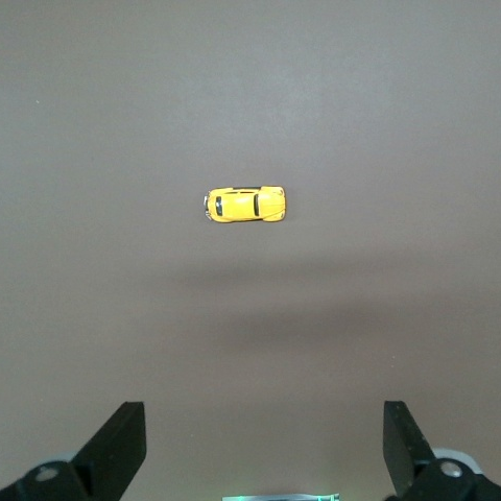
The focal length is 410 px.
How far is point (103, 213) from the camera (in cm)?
57.0
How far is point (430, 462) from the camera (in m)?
0.111
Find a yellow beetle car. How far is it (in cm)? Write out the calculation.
Location: (238, 204)
Edge pixels: (205, 205), (285, 203)
Size in the image = √((285 − 205)² + (205 − 203)²) = 80 px
Physical size ≈ 10.9 cm
Distance from the camera = focal length × physical size ÷ size in the image = 410 × 10.9 ÷ 80 = 55.9 cm
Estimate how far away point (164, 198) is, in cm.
56.6
